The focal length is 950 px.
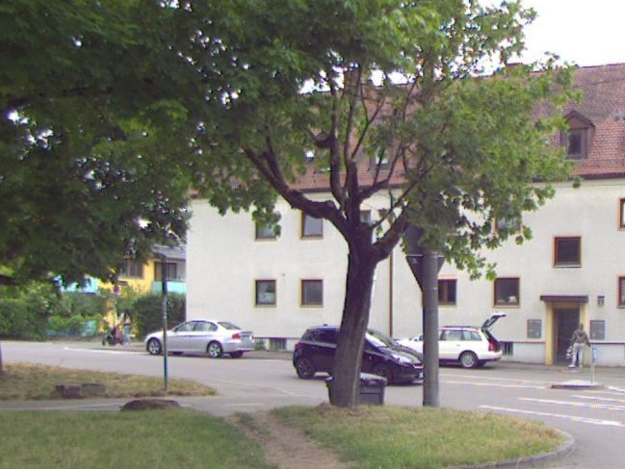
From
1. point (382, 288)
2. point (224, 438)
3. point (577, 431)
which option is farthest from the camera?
point (382, 288)

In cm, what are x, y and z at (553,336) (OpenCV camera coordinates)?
(931, 376, 3588)

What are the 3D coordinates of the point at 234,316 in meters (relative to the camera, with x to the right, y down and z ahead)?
(-3.39, 3.50, 41.66)

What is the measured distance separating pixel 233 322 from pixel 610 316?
14.2 metres

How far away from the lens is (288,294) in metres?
40.6

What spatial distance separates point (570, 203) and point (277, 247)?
12.5 metres

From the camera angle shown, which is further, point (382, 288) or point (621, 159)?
point (382, 288)

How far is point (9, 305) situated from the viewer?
50.1 m

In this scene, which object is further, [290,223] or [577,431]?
[290,223]

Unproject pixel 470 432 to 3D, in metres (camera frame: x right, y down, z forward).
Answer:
(2.08, 2.50, 12.17)

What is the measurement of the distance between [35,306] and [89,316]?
14579 mm

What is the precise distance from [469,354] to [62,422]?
75.6 feet

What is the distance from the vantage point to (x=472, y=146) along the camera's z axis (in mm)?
12403

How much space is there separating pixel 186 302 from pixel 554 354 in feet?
54.3

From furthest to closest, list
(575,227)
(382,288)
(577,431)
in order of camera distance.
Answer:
(382,288), (575,227), (577,431)

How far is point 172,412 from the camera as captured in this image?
524 inches

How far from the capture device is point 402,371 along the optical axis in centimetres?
2657

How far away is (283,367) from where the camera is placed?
27050 mm

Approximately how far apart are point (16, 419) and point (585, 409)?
429 inches

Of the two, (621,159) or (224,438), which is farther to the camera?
(621,159)

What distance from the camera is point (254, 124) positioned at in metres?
9.87

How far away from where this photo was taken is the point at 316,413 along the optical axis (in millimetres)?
13603

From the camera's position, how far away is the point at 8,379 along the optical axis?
65.5 feet
